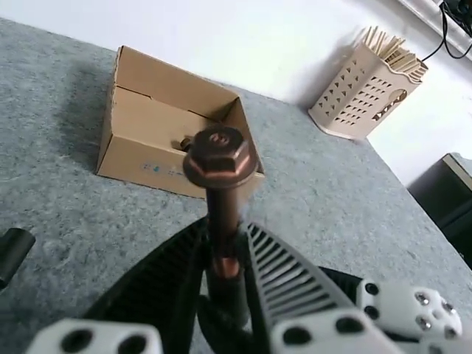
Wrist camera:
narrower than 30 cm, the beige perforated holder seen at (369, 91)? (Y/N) Y
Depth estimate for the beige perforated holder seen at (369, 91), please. 579 mm
